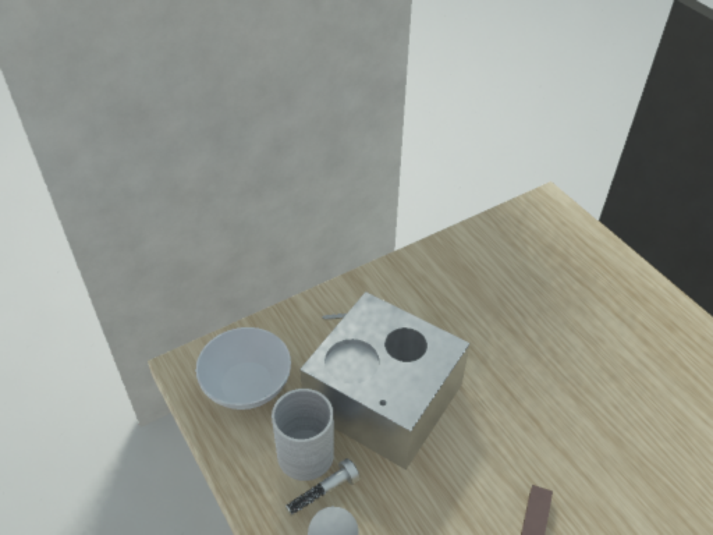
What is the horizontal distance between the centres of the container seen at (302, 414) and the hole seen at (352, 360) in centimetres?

7.2 cm

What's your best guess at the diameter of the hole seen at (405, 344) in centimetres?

4.0 cm

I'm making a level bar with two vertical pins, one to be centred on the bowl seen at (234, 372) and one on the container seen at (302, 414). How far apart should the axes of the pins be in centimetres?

10.0 cm

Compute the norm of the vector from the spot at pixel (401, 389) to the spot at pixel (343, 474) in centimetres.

9.3 cm

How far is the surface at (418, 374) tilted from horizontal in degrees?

0°

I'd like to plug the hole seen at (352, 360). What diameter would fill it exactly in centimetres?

5.1 cm

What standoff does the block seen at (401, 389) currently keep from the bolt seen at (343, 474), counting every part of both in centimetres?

2.7 cm

